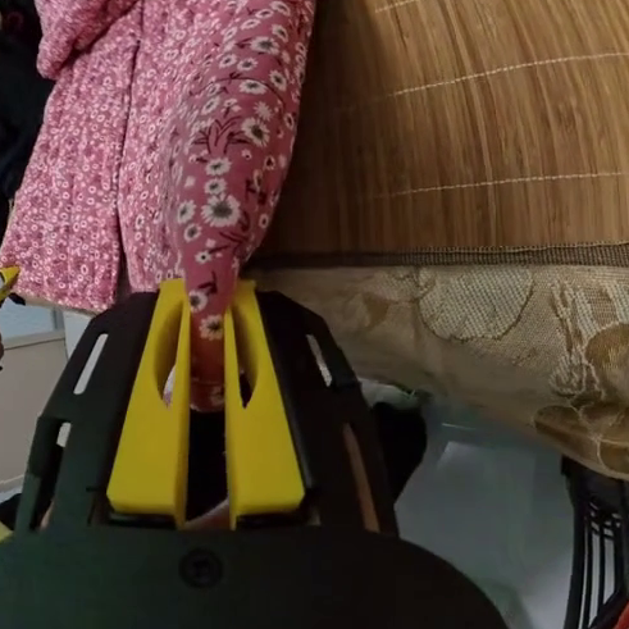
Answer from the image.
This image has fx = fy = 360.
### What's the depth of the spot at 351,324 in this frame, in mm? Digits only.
231

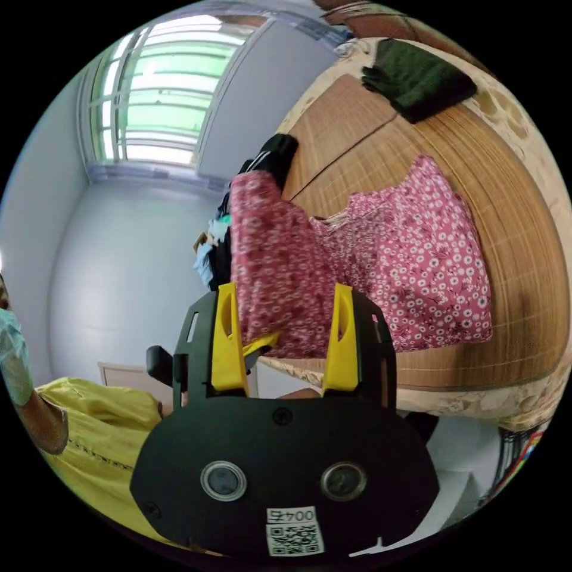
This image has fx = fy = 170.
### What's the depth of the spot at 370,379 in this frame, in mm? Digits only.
61

